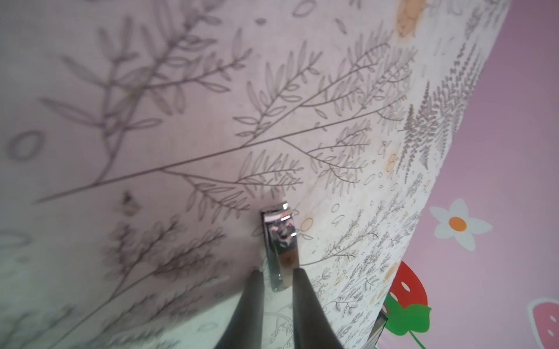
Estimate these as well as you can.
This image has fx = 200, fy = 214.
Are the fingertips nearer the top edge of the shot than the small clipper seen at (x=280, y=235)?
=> No.
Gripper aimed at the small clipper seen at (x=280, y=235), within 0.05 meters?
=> Yes.
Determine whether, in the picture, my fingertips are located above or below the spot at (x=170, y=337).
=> Above.
